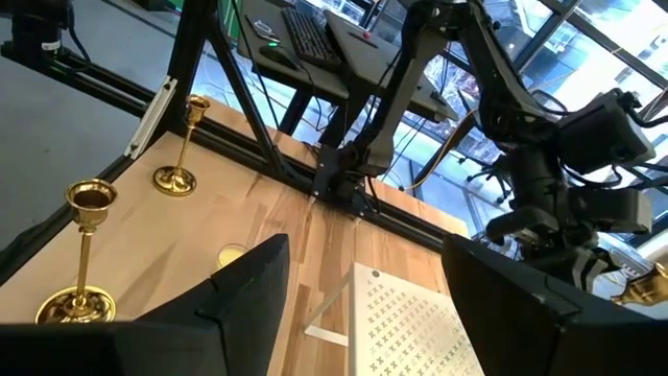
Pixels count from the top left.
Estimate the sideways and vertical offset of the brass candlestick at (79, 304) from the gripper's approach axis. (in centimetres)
left by 28.2 centimetres, down by 17.9 centimetres
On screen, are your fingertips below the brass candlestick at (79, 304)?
no
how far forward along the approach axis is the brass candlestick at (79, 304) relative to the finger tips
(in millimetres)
186 millimetres
